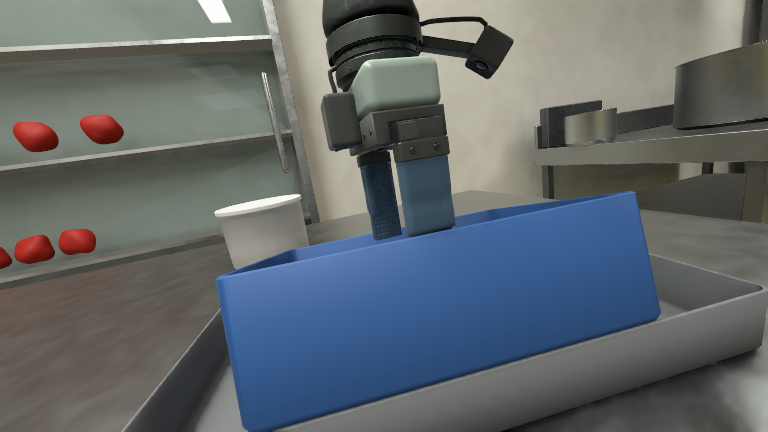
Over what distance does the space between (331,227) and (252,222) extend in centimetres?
31.9

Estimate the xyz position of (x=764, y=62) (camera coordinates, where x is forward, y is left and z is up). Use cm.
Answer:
(134.9, -186.2, 75.1)

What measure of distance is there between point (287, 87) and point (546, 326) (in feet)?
5.630

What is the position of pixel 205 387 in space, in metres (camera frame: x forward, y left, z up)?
(0.254, 0.165, -0.158)

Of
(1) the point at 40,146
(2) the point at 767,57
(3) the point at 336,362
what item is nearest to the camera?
(3) the point at 336,362

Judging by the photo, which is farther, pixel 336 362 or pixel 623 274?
pixel 623 274

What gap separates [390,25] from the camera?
6.69 inches

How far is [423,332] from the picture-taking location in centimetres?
16.3

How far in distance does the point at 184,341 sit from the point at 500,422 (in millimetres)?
372

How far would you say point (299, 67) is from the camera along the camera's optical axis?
5.975 ft

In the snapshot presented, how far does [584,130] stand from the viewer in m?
1.770

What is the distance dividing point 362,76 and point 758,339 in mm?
341

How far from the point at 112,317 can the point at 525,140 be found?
8.874ft

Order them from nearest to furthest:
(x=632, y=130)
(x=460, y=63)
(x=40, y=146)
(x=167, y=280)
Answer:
(x=167, y=280), (x=40, y=146), (x=460, y=63), (x=632, y=130)

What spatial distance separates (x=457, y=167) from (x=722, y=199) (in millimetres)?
1849

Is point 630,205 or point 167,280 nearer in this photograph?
point 630,205

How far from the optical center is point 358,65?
17.8 cm

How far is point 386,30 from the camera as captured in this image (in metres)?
0.170

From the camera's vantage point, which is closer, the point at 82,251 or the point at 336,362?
the point at 336,362

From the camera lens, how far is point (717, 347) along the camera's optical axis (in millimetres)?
199

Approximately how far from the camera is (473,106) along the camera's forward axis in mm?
2216

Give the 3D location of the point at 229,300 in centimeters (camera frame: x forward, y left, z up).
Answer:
(15.0, 8.4, -4.6)

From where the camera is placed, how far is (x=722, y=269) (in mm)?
315
